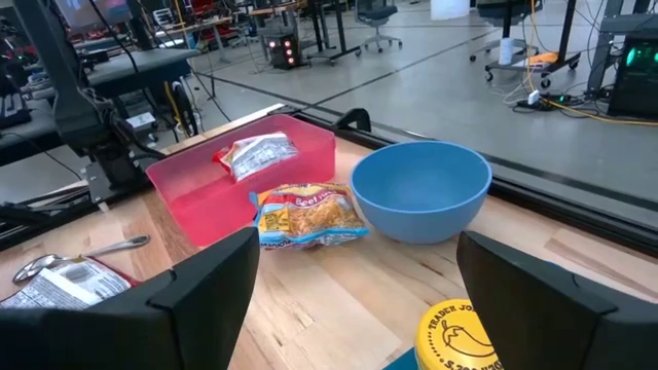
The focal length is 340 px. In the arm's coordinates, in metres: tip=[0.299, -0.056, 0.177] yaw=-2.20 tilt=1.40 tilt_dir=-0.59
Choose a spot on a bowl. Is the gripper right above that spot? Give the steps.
Bowl: pixel (422, 190)
Spot straight below the gripper: below the image
Error right in the image ≈ 0.076 m
Error up in the image ≈ 0.286 m
Image right, in the arm's axes = (cos(yaw), sin(yaw)) = (cos(-2.20), sin(-2.20)) = (-0.589, -0.808)
Image up, in the arm's axes = (-sin(yaw), cos(yaw)) = (0.808, -0.589)
Move = error right × image right + error up × image up = 0.076 × (-0.589, -0.808) + 0.286 × (0.808, -0.589) = (0.186, -0.230) m
New position = tip + move = (0.299, -0.056) + (0.186, -0.230) = (0.485, -0.286) m
Length of the move = √(0.186² + (-0.230)²) = 0.296 m
Lined up (within 0.02 m)? 0.296 ≥ 0.02, so no
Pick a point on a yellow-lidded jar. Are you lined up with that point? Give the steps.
Yellow-lidded jar: pixel (464, 334)
Spot straight below the gripper: below the image
Error right in the image ≈ 0.040 m
Error up in the image ≈ 0.019 m
Image right, in the arm's axes = (cos(yaw), sin(yaw)) = (cos(-2.20), sin(-2.20)) = (-0.589, -0.808)
Image up, in the arm's axes = (-sin(yaw), cos(yaw)) = (0.808, -0.589)
Move = error right × image right + error up × image up = 0.040 × (-0.589, -0.808) + 0.019 × (0.808, -0.589) = (-0.008, -0.044) m
New position = tip + move = (0.299, -0.056) + (-0.008, -0.044) = (0.291, -0.100) m
Length of the move = √((-0.008)² + (-0.044)²) = 0.045 m
Lined up (within 0.02 m)? 0.045 ≥ 0.02, so no
